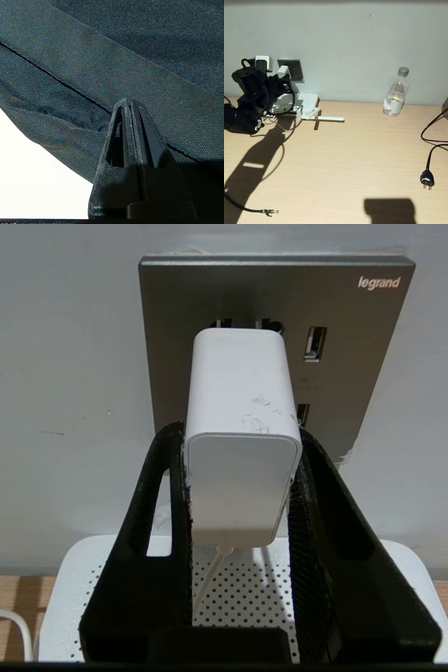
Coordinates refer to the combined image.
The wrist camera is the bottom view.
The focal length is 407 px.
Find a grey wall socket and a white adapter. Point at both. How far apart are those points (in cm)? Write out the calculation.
Grey wall socket: at (361, 361), depth ≈ 14.4 cm
White adapter: at (236, 492), depth ≈ 11.7 cm
Gap in the image plane ≈ 6.5 cm
Depth gap = 14.4 − 11.7 = 2.7 cm
Total distance = √(gap in the image plane² + depth gap²) = √(6.5² + 2.7²) = 7.0 cm
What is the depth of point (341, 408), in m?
0.159
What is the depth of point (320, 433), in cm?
16.8
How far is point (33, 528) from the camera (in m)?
0.232
